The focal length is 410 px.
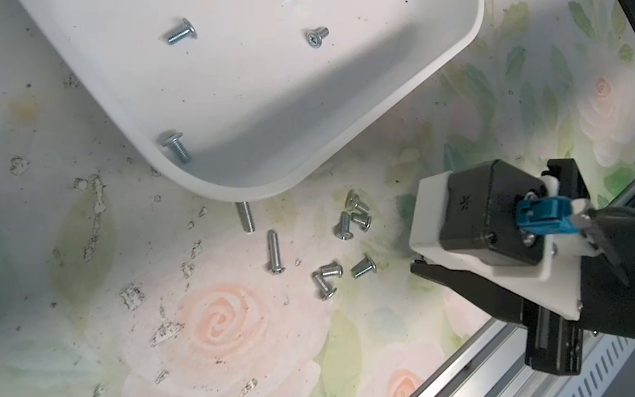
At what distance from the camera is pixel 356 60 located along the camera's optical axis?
29.6 cm

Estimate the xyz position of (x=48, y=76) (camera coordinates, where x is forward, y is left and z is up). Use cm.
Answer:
(23.5, 13.0, 5.8)

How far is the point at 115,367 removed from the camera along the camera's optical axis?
0.771 feet

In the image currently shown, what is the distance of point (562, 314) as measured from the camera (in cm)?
18.2

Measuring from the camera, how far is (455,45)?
254 millimetres

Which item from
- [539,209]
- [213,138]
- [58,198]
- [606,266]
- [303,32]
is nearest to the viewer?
[539,209]

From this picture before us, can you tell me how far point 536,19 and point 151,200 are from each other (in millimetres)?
384

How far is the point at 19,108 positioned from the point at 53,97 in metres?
0.014

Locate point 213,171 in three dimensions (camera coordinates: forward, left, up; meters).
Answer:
(0.256, 0.057, 0.015)

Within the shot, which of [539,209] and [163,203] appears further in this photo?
[163,203]

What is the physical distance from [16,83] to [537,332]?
0.279 meters

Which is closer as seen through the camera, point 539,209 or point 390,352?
point 539,209

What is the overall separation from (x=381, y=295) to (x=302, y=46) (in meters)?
0.170

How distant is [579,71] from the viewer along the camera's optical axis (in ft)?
1.325

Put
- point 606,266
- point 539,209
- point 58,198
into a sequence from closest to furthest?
point 539,209 → point 606,266 → point 58,198

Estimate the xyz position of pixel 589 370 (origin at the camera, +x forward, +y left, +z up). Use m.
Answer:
(0.359, -0.260, -0.156)

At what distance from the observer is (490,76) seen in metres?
0.350

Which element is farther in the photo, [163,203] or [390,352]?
[390,352]

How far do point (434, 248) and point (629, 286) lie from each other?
0.100m

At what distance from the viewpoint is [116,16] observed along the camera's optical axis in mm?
244

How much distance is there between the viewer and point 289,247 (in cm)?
27.1

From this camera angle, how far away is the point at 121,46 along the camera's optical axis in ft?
0.801

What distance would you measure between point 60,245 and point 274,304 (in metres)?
0.111
